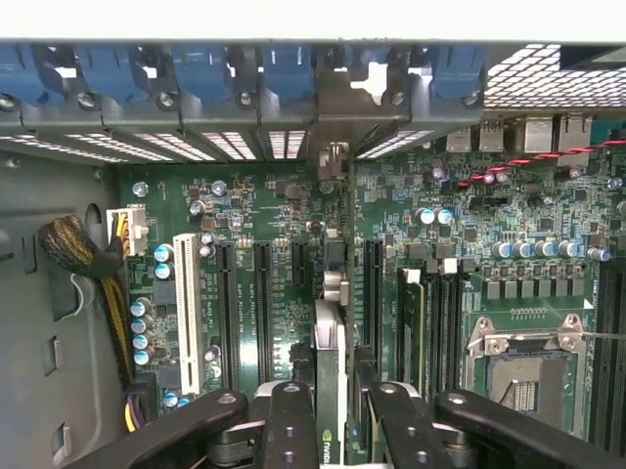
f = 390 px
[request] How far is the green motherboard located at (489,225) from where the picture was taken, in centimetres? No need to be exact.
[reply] Maybe 22 cm.
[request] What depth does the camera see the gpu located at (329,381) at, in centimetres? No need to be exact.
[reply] About 13 cm.
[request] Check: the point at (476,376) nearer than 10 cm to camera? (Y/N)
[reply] N
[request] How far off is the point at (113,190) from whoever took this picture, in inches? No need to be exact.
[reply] The point at (113,190) sits about 8 in away.
